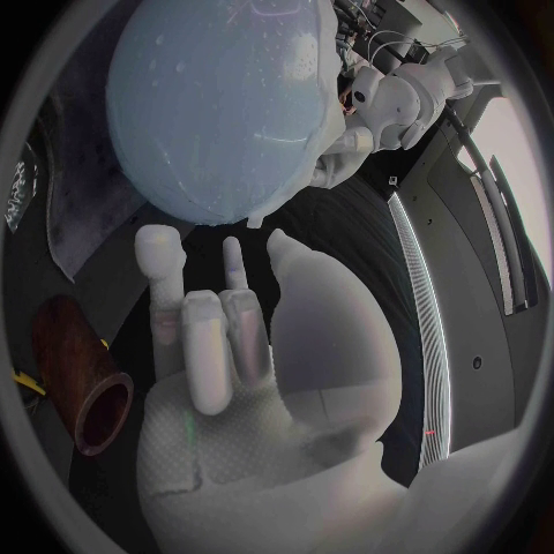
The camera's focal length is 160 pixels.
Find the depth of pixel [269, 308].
61.6 cm.

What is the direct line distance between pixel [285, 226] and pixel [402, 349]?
123.9 cm.

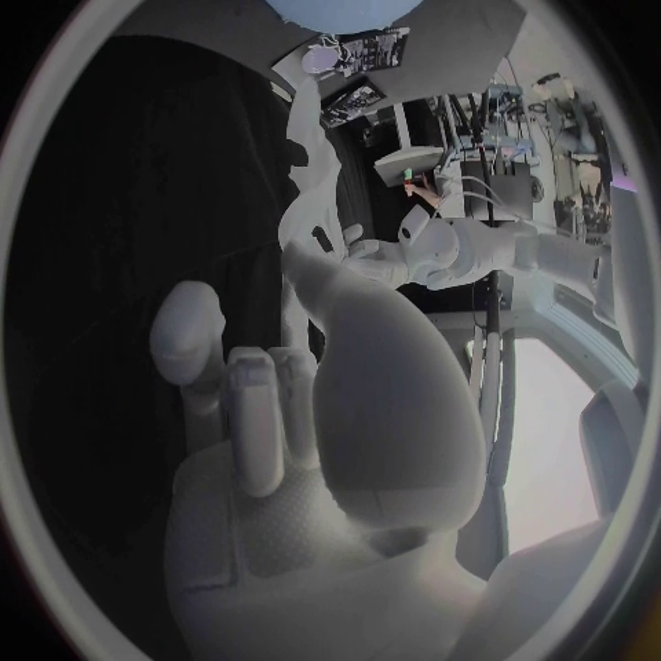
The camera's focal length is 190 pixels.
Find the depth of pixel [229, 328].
55.9 cm.

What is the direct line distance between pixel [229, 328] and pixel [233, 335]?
2.6 cm.

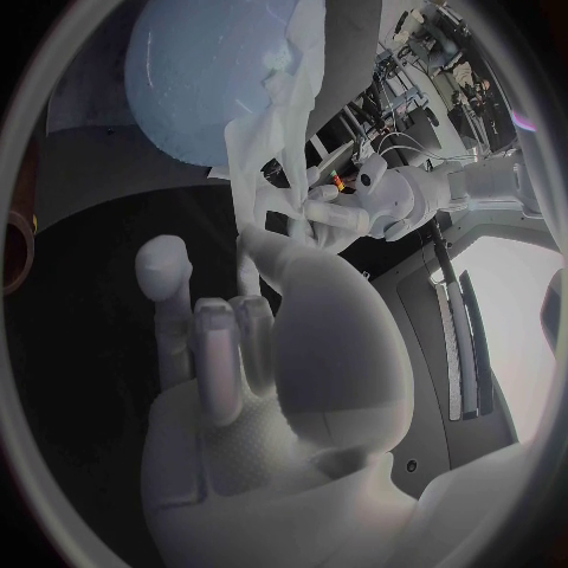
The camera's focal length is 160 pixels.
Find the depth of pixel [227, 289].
67.8 cm.

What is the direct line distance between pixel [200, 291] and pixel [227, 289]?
13.2 cm.

